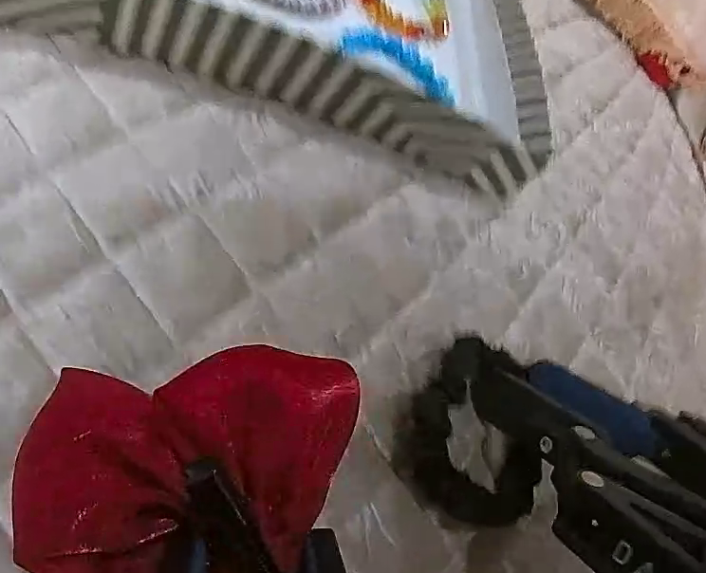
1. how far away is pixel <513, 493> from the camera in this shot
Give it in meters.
0.184 meters.
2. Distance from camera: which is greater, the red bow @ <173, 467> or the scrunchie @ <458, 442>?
The scrunchie.
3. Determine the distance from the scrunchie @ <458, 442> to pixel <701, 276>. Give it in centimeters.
30.2 centimeters.
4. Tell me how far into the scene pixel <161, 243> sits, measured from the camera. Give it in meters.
0.170 meters.
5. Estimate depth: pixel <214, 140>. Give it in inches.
7.8 inches.
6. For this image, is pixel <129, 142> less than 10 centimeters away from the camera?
No.
